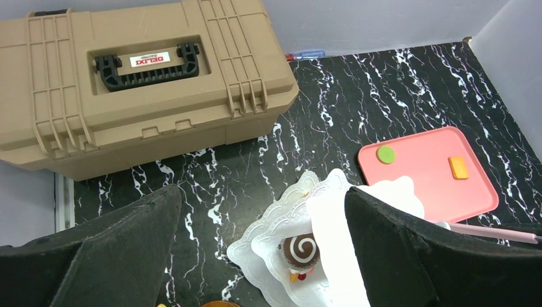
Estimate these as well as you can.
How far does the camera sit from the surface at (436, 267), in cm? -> approx. 7.0 cm
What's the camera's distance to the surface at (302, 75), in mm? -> approx. 713 mm
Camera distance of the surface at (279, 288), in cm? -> approx. 49.5 cm
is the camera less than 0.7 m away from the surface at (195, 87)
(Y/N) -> Y
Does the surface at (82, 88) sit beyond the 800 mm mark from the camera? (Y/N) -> N
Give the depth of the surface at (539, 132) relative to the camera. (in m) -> approx. 0.730 m
